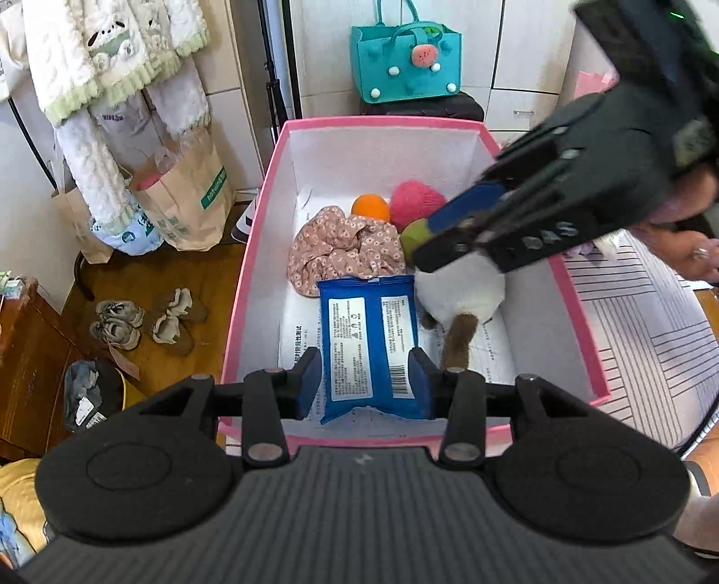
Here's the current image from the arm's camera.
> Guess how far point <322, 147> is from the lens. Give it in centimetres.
32.8 cm
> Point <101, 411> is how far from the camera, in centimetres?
55.7 cm
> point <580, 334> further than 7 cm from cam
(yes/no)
yes
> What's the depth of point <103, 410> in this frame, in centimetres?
56.0 cm
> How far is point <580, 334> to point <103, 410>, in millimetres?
875 mm
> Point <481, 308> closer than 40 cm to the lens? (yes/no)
yes
